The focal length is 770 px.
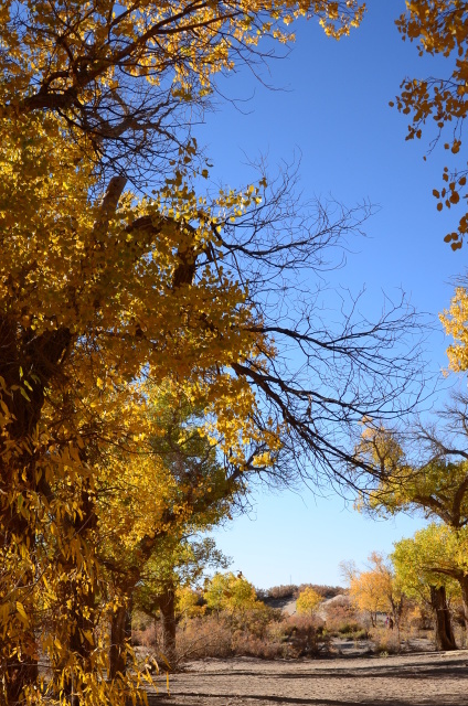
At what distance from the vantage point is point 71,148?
7052 millimetres

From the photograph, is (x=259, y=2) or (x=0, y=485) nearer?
(x=0, y=485)

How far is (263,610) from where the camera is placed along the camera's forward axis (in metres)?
32.8

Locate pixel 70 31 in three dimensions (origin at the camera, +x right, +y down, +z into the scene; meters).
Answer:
(-1.34, -2.60, 6.52)

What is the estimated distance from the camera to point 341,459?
7536mm

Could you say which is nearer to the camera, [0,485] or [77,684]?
[77,684]

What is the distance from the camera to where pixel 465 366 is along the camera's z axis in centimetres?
1121

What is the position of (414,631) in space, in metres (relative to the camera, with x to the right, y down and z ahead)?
(9.70, 14.95, 40.07)

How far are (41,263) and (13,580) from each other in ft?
9.18

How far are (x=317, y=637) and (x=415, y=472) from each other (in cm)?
2590

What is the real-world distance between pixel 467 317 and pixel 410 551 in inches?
627

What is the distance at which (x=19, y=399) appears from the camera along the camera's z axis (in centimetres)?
610

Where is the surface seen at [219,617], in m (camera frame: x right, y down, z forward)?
(-0.60, 10.67, 30.02)

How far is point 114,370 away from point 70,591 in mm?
2668

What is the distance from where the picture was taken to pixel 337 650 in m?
30.9

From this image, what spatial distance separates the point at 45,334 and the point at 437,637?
26267mm

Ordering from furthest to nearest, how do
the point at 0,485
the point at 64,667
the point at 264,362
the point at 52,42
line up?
1. the point at 264,362
2. the point at 52,42
3. the point at 0,485
4. the point at 64,667

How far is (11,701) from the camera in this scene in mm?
4622

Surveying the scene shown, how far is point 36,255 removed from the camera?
6.08 meters

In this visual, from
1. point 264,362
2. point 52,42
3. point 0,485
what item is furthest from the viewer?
point 264,362

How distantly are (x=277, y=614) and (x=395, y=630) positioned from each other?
8725 mm

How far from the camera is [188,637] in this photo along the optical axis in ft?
87.2

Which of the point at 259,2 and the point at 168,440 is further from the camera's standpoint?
the point at 168,440
